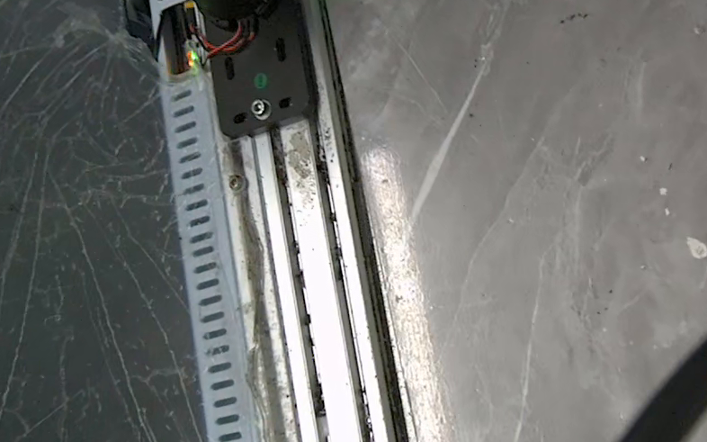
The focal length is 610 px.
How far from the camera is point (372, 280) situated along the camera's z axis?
403 mm

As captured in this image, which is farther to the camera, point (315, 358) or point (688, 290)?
point (315, 358)

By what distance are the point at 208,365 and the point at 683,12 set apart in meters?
0.374

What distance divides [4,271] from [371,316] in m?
0.313

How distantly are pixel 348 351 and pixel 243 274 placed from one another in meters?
0.093

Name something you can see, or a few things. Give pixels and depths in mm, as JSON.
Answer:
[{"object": "desk", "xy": [488, 280], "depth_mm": 369}]

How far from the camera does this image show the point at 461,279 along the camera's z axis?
1.233 feet

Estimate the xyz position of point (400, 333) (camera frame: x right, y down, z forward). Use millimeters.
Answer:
(34, 68, 386)

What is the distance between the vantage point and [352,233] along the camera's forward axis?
411 millimetres

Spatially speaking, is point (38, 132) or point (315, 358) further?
point (38, 132)

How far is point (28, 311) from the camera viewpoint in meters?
0.509

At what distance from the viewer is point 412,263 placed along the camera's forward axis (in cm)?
39.1

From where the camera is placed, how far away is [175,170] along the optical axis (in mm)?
473

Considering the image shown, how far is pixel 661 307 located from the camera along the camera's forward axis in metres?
0.325

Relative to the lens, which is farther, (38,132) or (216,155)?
(38,132)

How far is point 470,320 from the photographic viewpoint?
37.0 centimetres

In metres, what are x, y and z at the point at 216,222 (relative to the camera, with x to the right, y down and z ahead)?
(-0.093, 0.003, 0.452)

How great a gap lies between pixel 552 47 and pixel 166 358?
1.084ft
